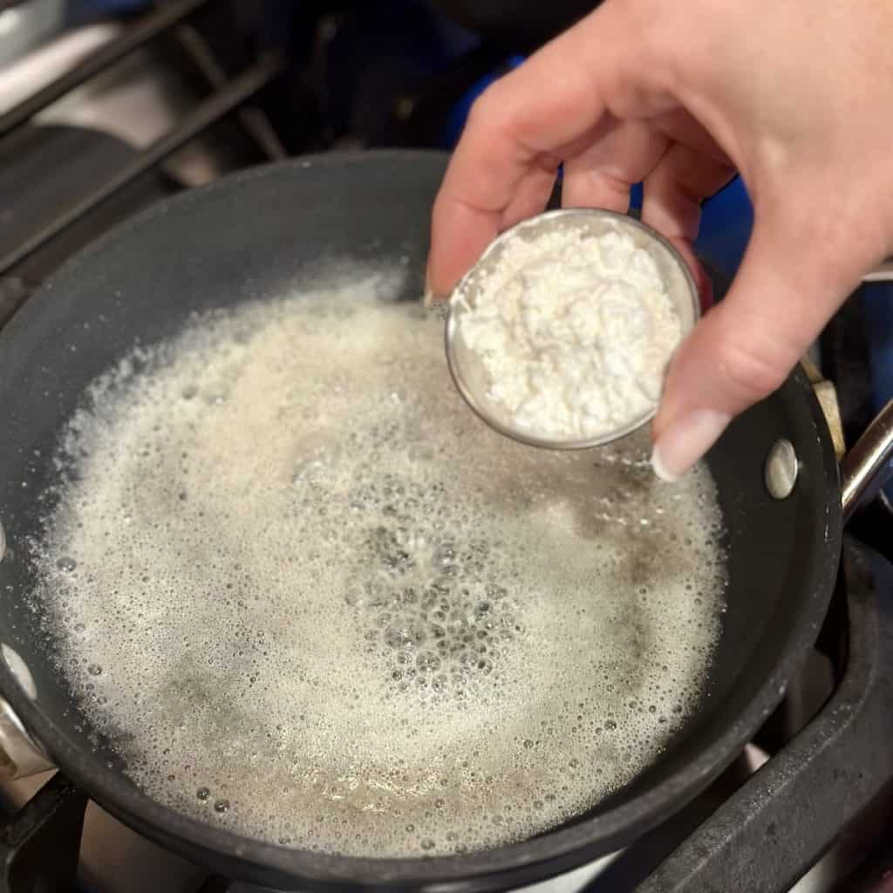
How wide is the silver measuring scoop at column 492, row 258 from the gripper's point of view? Tell me briefly.
Answer: Just about 58 mm.
At what distance from the camera does the silver measuring scoop at column 492, row 258 appear? Tell me briefly.
Answer: Its depth is about 346 mm.
